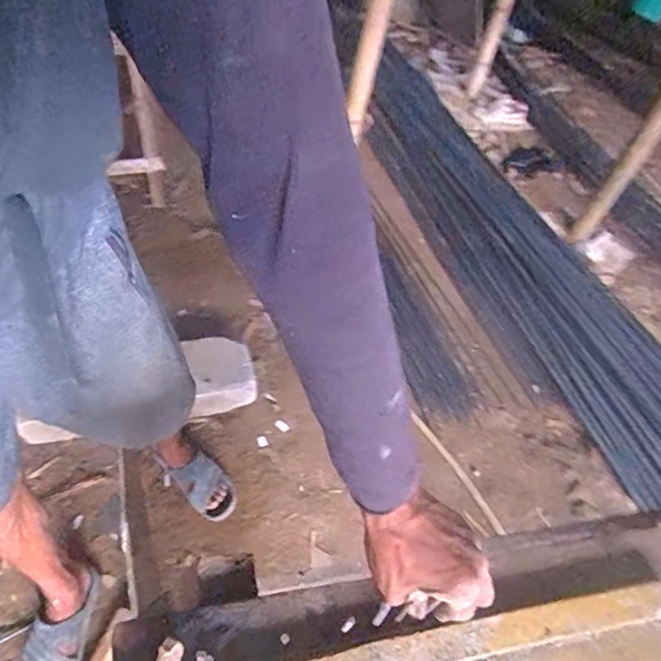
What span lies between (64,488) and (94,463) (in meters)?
0.104

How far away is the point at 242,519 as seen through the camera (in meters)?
1.311

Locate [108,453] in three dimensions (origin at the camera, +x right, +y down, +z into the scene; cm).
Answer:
(-60.9, 33.9, 139.1)

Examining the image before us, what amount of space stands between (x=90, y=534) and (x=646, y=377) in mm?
1936

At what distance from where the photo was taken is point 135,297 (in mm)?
633

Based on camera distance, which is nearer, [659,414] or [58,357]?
[58,357]

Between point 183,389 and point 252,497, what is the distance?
0.598 metres

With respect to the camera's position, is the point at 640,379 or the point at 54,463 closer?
the point at 54,463

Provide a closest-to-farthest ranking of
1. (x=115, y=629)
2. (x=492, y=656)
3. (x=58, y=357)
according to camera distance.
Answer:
(x=492, y=656)
(x=58, y=357)
(x=115, y=629)

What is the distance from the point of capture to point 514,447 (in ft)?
5.587

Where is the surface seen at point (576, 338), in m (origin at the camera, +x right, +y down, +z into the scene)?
(0.972, 0.041, 2.243)

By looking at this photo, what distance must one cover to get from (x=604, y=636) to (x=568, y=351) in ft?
6.270

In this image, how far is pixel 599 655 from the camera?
0.456 meters

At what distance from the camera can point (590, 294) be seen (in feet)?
7.639

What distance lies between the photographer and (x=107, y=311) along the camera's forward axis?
60.4cm

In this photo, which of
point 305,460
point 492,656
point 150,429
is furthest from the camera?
point 305,460

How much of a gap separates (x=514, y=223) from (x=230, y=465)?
1.932 metres

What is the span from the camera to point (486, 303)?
250.1 centimetres

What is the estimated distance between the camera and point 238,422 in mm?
1510

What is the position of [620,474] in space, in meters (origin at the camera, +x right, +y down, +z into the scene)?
(0.957, 0.487, 1.856)

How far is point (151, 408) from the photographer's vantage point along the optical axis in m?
0.799

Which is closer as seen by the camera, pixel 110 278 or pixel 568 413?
pixel 110 278

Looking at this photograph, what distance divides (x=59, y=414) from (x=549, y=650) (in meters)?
0.598
